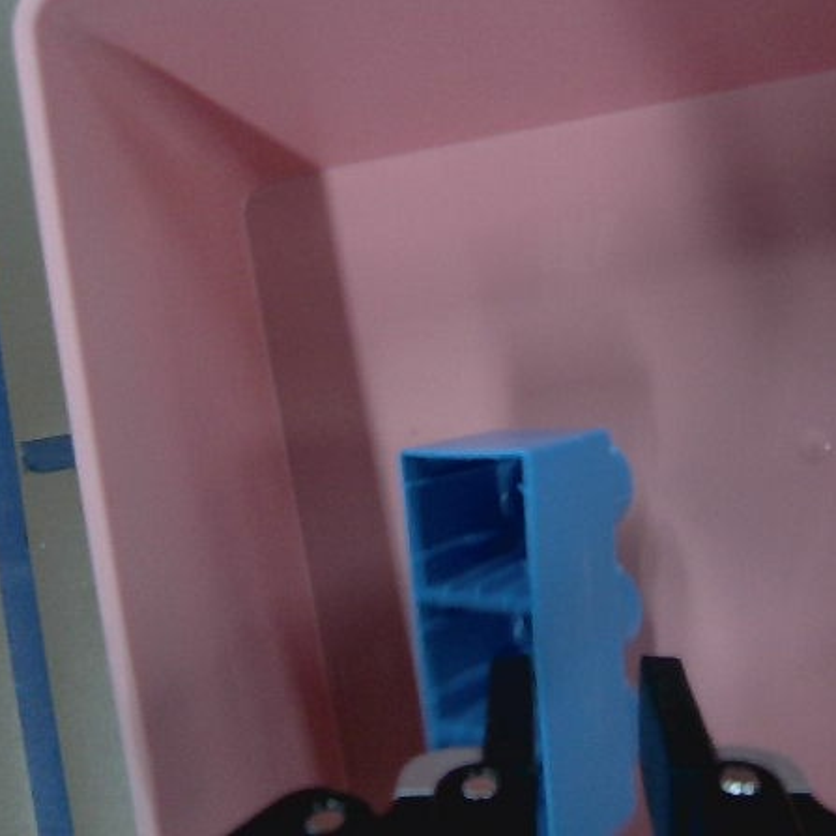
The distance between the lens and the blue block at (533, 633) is 175 mm.
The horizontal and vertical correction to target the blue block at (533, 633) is 11 mm left and 7 mm up.
